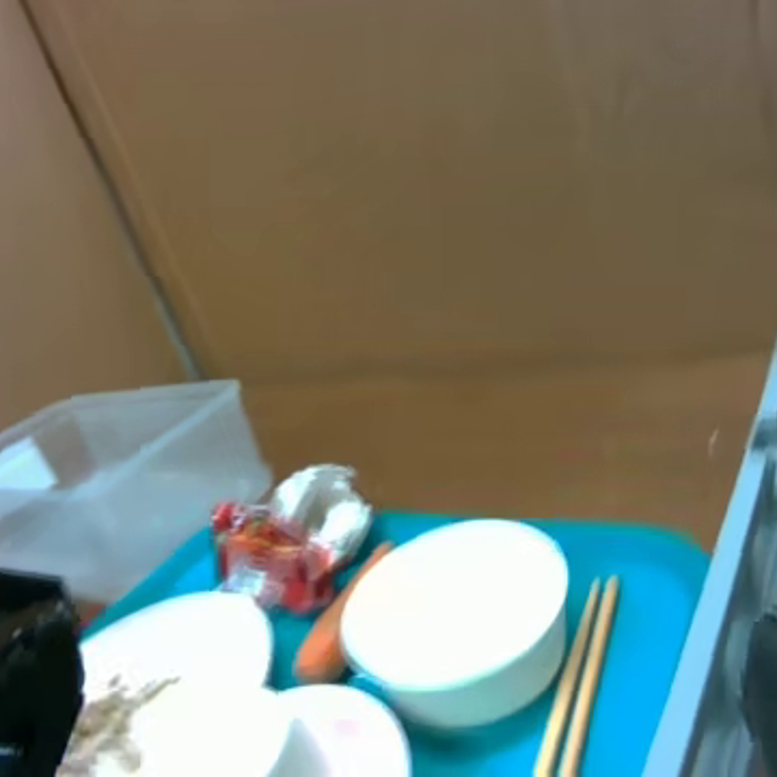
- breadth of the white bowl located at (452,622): 11.4 cm
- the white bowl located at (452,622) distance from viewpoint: 35.7 cm
